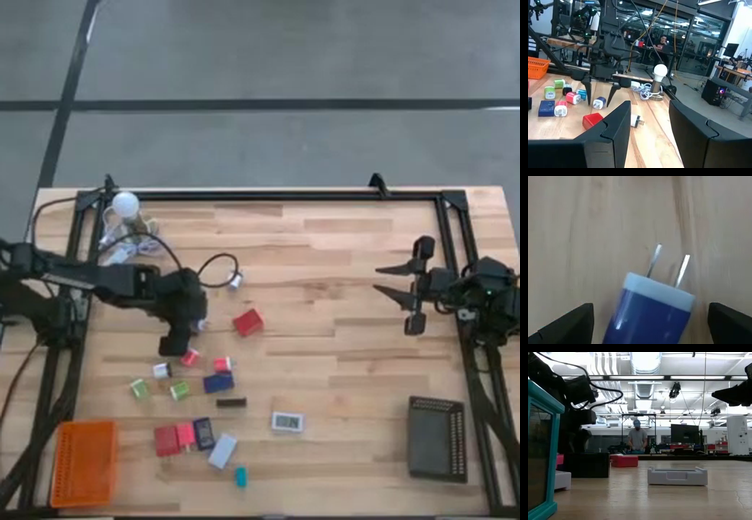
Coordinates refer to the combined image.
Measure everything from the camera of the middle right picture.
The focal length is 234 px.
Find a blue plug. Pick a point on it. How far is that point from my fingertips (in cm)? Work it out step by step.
Where the fingertips would meet: at (653, 311), depth ≈ 11.0 cm
Blue plug: at (647, 324), depth ≈ 8.1 cm
Forward = object depth − fingertip depth = 8.1 − 11.0 = -2.9 cm
Right of the fingertips ≈ -0.5 cm
Down from the fingertips ≈ 0.0 cm
Distance = √(forward² + right² + down²) = √((-2.9)² + (-0.5)² + 0.0²) = 2.9 cm
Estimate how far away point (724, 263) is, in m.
0.110
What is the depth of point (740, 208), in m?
0.113
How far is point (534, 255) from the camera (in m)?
0.115
